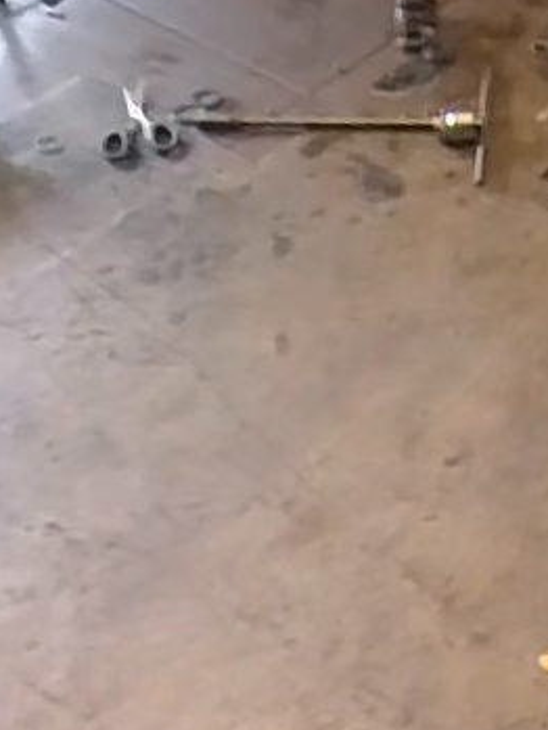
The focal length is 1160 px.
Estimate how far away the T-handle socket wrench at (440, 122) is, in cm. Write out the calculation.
Opposite edges: (179, 123), (492, 77)
Physical size across the view: about 32.9 cm
Size in pixels = sqrt((492 - 179)^2 + (123 - 77)^2) = 316 px
Distance from the camera = focal length * physical size / size in pixels = 1160 * 32.9 / 316 = 120.8 cm
